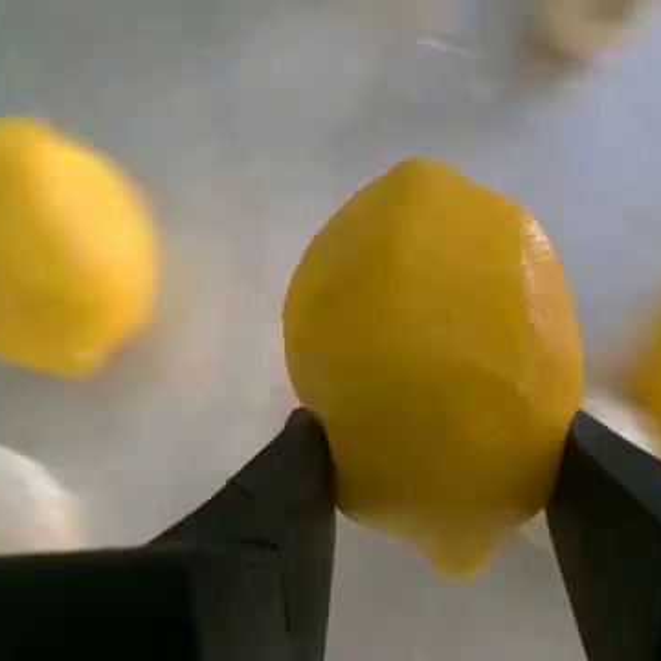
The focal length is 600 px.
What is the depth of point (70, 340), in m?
0.144
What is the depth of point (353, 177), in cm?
19.8
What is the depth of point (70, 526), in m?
0.141
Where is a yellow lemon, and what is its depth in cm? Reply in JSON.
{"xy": [434, 351], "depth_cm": 8.2}
